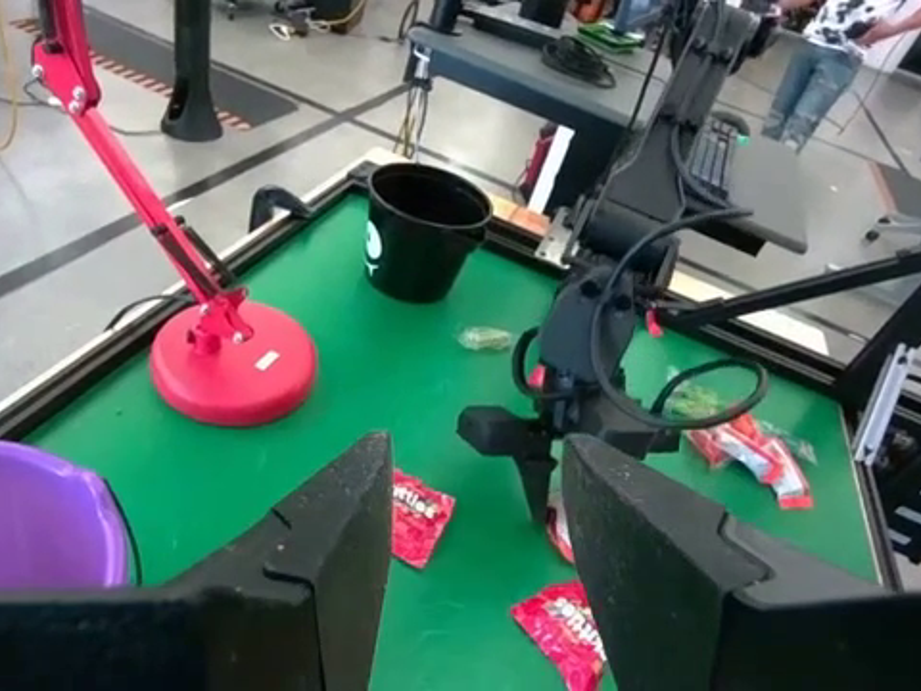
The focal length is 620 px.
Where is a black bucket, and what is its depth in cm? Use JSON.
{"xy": [428, 227], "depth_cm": 66.0}
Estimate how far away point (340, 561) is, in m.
0.07
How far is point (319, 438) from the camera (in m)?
0.56
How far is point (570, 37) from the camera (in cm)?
117.5
